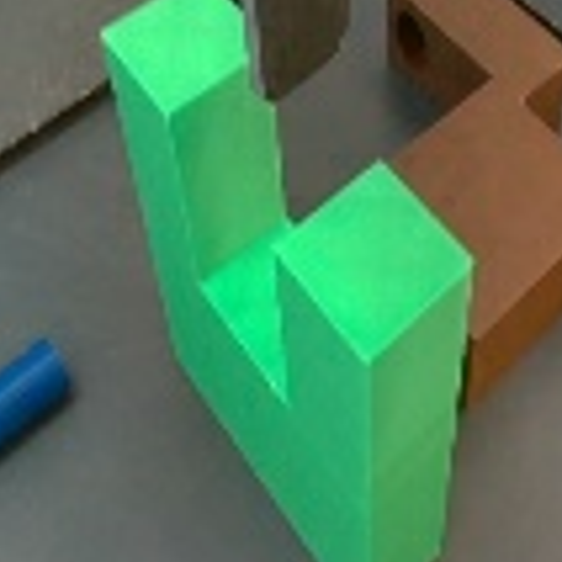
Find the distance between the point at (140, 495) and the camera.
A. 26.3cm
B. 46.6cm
A
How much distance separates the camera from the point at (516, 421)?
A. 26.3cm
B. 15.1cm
A
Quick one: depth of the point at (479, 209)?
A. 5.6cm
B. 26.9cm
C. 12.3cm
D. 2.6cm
B
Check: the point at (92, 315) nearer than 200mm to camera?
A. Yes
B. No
B
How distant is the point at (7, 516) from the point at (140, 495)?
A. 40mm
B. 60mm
A
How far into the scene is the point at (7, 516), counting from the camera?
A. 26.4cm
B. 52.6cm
A
